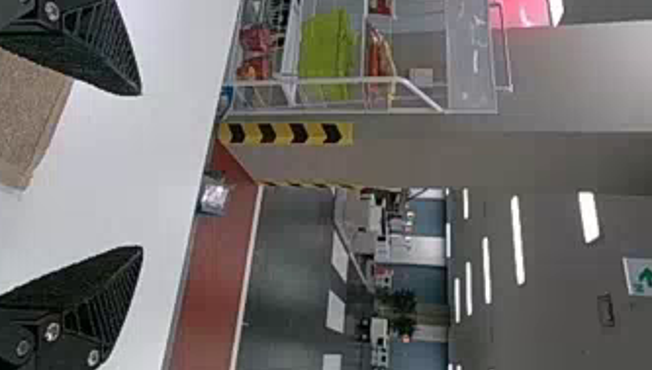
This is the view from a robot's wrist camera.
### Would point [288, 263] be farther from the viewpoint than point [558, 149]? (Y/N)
Y

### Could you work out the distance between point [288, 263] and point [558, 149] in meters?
It's about 2.73 m.

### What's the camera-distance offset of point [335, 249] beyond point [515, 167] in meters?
4.57 m, approximately.

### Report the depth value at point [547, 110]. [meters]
Looks like 2.20 m.

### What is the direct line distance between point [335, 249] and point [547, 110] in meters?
roughly 5.21 m

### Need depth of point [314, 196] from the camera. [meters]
The depth is 5.40 m.

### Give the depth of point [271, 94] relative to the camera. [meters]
About 2.27 m.

